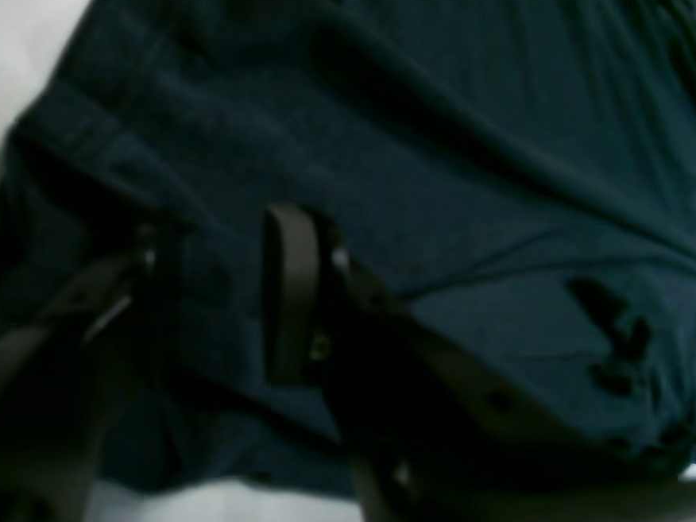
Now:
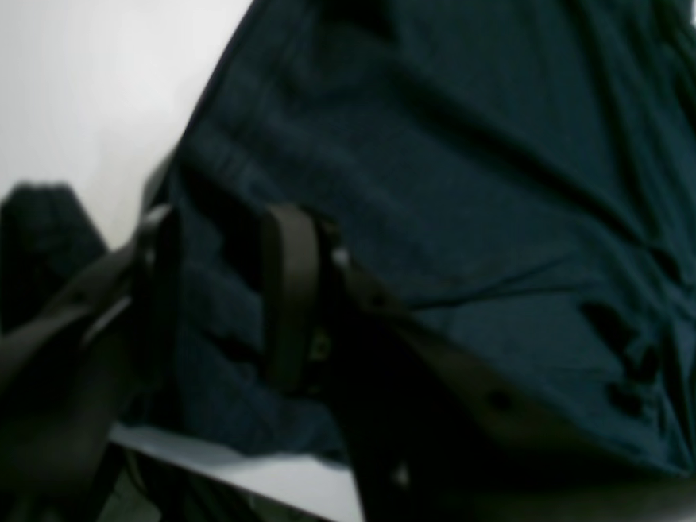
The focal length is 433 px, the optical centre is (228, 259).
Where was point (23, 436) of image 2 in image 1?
on the gripper
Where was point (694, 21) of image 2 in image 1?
out of view
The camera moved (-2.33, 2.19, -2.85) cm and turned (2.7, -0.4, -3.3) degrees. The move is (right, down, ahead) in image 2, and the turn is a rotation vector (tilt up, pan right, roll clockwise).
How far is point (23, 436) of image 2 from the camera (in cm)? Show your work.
Match in image 1: it moves with the camera, so can't triangulate
Depth: about 6.4 cm
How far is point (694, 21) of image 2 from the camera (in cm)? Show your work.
Match in image 1: out of view, so can't triangulate
Depth: about 33.1 cm
